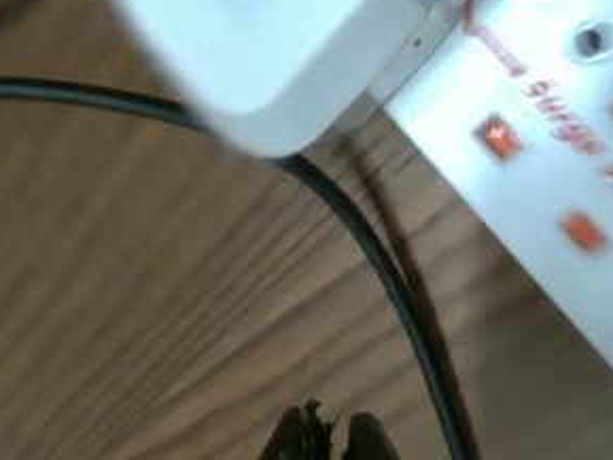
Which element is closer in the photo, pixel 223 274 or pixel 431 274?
pixel 431 274

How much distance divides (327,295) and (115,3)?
8.8 cm

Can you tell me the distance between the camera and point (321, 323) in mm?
169

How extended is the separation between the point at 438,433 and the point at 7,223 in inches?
5.31

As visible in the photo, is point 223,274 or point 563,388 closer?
point 563,388

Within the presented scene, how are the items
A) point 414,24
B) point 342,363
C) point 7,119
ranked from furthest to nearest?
point 7,119 → point 342,363 → point 414,24

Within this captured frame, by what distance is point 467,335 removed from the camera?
0.153 m

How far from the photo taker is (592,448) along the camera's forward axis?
148 millimetres

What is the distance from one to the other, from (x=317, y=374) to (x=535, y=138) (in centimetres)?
8.9

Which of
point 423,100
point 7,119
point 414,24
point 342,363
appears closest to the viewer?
point 414,24

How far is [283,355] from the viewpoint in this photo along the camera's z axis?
0.177 metres

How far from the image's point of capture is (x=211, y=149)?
0.168m

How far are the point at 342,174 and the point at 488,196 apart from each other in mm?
44

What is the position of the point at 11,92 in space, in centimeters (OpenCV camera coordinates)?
(-8.0, -3.8, 19.0)

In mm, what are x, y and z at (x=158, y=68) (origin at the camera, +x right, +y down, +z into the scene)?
(-36, -39, 167)

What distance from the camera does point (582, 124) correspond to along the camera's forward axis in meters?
0.105

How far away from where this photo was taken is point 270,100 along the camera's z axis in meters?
0.097

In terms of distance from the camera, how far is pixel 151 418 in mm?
204

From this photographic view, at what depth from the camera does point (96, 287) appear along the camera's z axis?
0.648ft

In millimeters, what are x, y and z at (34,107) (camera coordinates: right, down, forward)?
(-73, -33, 188)

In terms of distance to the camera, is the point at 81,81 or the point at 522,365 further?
the point at 81,81

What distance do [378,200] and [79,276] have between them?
3.73 inches

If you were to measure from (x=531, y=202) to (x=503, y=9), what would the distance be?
0.105ft
